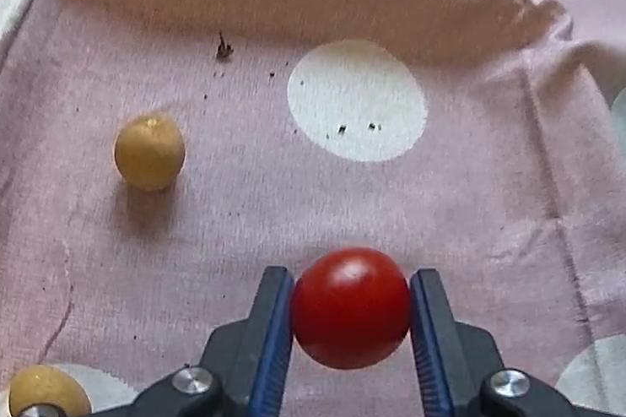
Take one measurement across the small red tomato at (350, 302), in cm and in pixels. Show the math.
Real size ≈ 2.8 cm
Edge pixels: (350, 248), (350, 369)
Size in the image = 369 − 248 = 121 px
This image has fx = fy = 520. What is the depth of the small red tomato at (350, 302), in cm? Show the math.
Distance from the camera = focal length × real size / size in the image = 520 × 2.8 / 121 = 12.0 cm
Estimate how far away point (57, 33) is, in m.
0.20
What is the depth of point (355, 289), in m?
0.11
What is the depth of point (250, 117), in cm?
21.9
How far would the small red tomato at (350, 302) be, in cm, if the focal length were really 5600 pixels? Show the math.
Distance from the camera = focal length × real size / size in the image = 5600 × 2.8 / 121 = 129.6 cm
